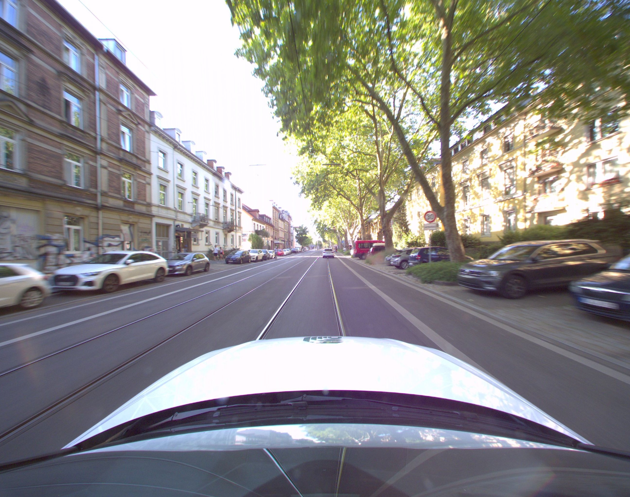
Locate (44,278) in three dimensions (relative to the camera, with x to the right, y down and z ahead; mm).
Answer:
(-8718, 972, 7475)

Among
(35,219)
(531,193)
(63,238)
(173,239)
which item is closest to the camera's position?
(35,219)

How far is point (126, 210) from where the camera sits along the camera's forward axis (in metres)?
17.6

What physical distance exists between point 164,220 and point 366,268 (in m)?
19.1

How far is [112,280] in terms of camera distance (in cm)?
959

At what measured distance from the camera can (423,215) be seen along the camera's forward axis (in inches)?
451

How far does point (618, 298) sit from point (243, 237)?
44186mm

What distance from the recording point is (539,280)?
6964mm

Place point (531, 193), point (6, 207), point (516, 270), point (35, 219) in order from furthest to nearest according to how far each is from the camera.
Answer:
point (531, 193)
point (35, 219)
point (6, 207)
point (516, 270)

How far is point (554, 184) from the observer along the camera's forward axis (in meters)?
17.1

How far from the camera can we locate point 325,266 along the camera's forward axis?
63.2ft

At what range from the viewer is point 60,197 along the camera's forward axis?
13.4 meters

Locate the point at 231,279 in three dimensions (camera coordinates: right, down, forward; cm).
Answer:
(-455, 167, 1226)

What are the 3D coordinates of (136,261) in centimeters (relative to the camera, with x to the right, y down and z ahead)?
(-848, 65, 1096)

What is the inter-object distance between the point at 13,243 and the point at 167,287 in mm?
8576

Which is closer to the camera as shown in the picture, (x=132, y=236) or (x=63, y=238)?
(x=63, y=238)

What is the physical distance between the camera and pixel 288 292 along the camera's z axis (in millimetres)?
8189

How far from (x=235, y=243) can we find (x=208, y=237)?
9459mm

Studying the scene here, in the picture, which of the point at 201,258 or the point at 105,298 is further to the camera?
the point at 201,258

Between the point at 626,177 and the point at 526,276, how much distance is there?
44.8 ft

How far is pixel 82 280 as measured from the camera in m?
8.70

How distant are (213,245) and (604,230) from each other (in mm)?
35408

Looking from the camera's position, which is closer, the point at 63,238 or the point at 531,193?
the point at 63,238
